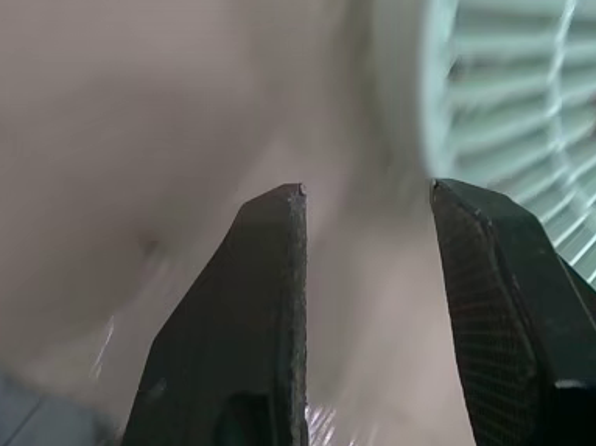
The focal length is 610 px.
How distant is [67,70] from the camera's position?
0.093 metres

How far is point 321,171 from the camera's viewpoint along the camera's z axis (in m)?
0.121

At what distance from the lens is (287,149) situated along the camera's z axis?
0.115 m

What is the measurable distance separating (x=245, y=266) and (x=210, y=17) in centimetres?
4.9

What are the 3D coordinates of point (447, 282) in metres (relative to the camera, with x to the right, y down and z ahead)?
(0.022, 0.009, 0.090)

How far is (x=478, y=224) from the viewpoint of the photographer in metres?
0.076

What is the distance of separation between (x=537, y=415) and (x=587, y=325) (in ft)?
0.036

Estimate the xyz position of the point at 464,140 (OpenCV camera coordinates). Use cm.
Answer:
(2.8, -1.4, 10.1)

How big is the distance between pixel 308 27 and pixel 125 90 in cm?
3.5

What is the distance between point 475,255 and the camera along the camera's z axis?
76 millimetres

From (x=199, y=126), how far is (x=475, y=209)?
5.0cm

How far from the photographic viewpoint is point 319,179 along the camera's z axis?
0.121 m

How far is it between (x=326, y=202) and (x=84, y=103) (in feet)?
0.162

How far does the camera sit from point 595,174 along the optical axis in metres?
0.115

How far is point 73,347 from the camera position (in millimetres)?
106

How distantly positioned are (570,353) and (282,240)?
0.114 ft

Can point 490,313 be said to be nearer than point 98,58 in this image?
Yes

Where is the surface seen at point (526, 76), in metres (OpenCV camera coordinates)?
(0.038, -0.024, 0.099)

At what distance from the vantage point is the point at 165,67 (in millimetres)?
100
